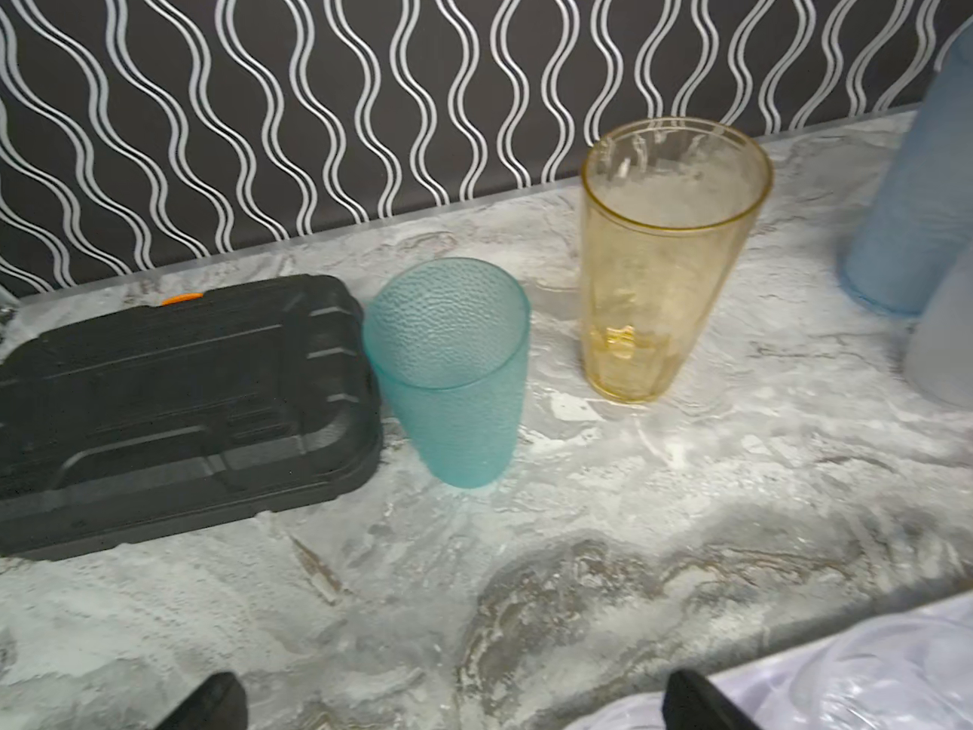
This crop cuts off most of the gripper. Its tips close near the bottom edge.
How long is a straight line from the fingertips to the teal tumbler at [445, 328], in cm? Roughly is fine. 20 cm
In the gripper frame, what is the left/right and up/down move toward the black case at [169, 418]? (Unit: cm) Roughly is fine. 16 cm to the left, 4 cm down
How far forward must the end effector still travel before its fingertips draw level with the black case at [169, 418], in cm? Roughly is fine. 19 cm
